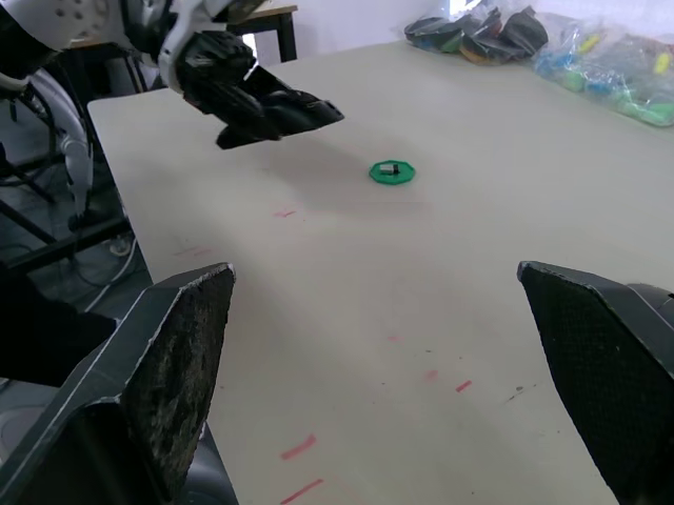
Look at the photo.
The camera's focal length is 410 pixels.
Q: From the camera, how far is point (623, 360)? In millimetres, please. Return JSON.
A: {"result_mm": 65}
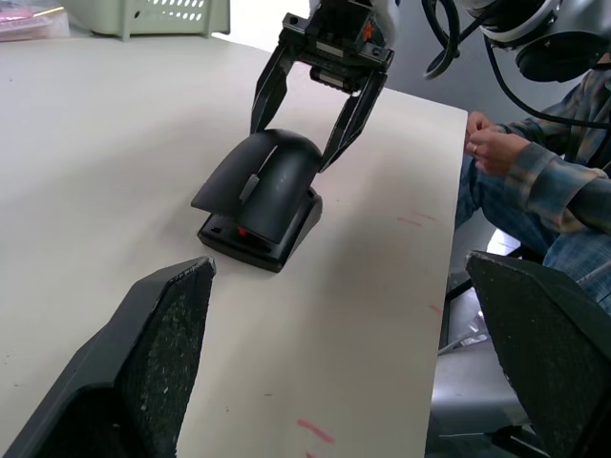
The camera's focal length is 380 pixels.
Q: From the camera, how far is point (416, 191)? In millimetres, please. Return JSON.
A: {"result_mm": 361}
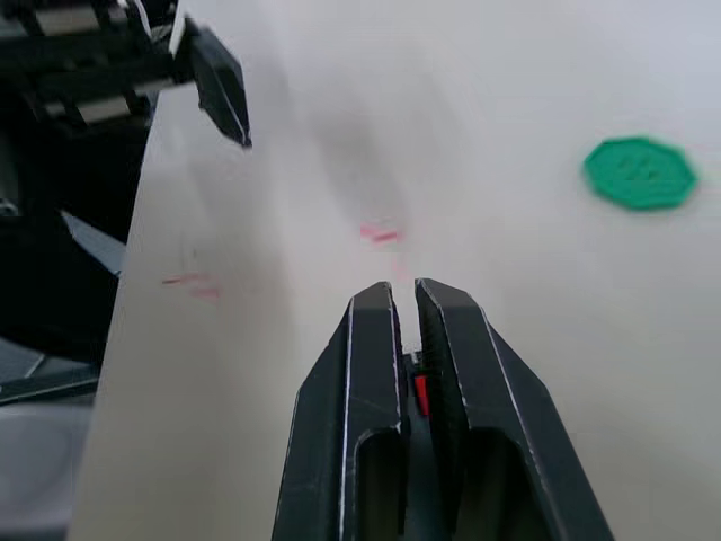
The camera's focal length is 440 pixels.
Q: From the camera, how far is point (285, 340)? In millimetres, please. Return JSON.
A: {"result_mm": 183}
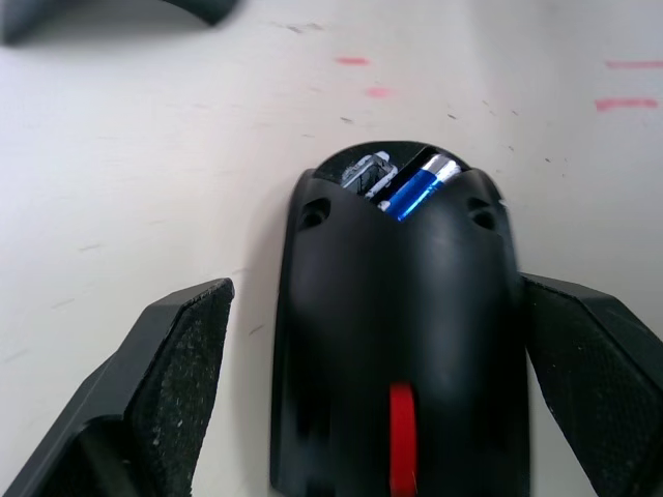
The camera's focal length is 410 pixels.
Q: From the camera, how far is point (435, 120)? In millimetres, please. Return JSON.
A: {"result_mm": 145}
